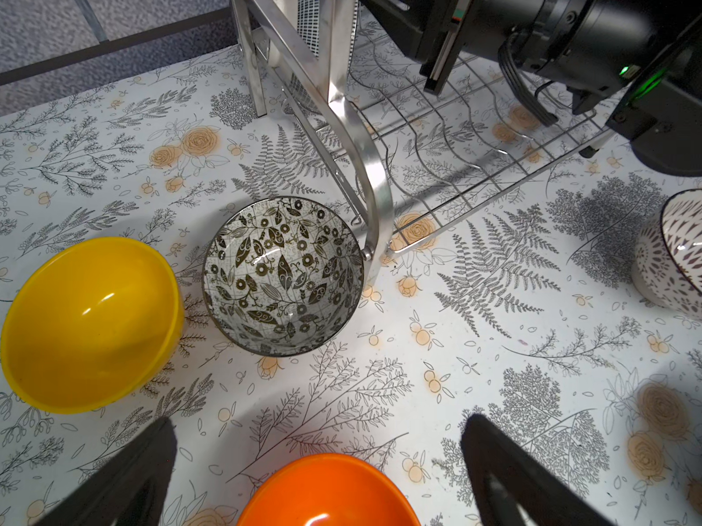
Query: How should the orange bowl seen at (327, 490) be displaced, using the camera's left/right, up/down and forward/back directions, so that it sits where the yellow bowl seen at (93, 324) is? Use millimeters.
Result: Left by 185 millimeters; up by 94 millimeters; forward by 42 millimeters.
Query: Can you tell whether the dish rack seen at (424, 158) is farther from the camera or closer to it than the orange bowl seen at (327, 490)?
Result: Farther.
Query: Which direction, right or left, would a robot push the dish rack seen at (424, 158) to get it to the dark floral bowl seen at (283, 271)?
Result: Left.
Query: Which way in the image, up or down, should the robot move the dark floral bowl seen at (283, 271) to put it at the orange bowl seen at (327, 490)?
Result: Down.
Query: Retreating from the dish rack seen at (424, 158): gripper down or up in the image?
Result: Down.
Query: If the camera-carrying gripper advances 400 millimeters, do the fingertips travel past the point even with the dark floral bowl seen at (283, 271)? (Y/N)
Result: Y.
